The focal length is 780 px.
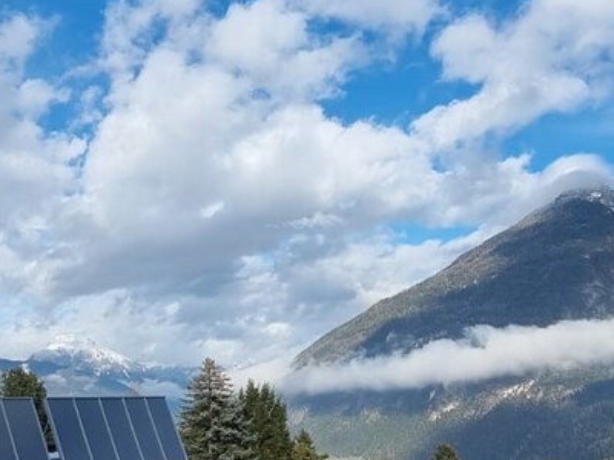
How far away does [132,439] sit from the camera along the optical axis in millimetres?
19138

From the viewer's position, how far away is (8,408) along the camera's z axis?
16468mm

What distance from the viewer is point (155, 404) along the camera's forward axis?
2091cm

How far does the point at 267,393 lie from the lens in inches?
2533

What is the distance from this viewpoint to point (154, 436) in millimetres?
19947

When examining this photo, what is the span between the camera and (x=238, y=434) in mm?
51491
